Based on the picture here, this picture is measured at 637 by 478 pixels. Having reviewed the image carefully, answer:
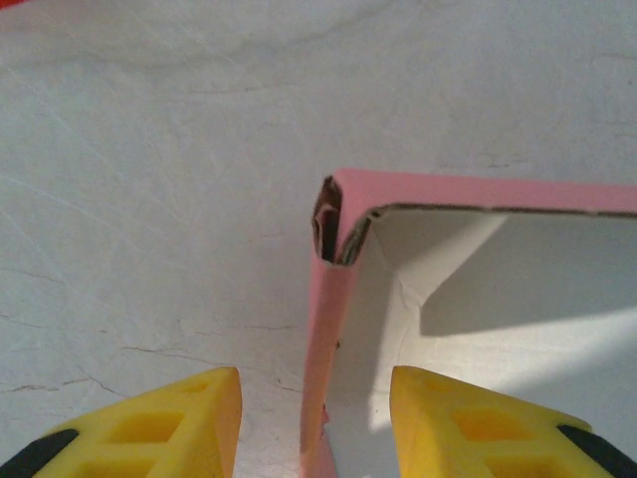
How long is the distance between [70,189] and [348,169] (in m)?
0.104

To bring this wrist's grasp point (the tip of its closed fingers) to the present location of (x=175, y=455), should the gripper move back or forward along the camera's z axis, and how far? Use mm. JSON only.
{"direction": "back", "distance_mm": 36}

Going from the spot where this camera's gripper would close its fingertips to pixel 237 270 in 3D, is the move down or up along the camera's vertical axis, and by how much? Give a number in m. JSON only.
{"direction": "up", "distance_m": 0.024}

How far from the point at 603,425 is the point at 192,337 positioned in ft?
0.533

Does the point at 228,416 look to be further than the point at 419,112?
No

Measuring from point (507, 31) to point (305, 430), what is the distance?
0.571ft

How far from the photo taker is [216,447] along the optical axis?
71mm

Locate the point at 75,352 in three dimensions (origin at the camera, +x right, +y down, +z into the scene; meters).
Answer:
(-0.087, 0.041, 0.142)

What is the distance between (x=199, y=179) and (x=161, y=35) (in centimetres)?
5.7

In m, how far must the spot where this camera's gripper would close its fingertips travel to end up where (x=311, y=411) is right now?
0.059

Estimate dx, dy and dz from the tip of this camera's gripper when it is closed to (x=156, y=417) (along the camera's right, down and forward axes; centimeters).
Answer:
(-2.9, -0.3, -2.2)

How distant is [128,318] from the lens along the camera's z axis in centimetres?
14.4

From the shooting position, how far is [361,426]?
148mm

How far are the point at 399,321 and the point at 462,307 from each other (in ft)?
0.082

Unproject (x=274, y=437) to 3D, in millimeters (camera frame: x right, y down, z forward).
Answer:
(-14, 73, 145)

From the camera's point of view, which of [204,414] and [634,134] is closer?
[204,414]

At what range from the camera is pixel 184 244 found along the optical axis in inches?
5.72

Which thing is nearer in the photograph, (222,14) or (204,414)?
(204,414)

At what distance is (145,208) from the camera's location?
14.5cm

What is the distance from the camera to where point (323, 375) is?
0.141 m

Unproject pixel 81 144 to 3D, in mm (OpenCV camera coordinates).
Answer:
(-87, -36, 145)

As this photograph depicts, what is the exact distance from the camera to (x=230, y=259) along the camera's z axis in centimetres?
14.6

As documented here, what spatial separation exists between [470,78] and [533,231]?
0.212 ft

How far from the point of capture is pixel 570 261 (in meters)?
0.151

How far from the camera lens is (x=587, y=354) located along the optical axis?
0.500 feet
